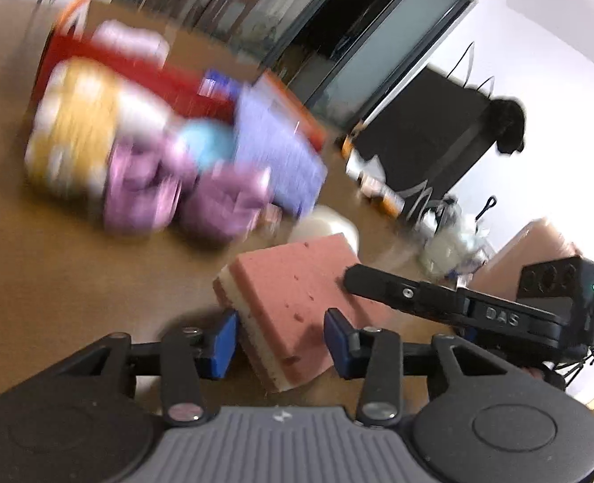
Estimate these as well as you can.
Give me the range from the camera to the surface at (x=160, y=138). No need to be exact.
8 inches.
Which of the surface at (x=484, y=132) and the surface at (x=336, y=384) is the camera farther from?
The surface at (x=484, y=132).
From where this photo was taken, how far away is the surface at (x=99, y=93)? No need to be exact.
7 inches.
What distance is the surface at (x=55, y=43) from the camera at? No need to be exact.
6 inches.
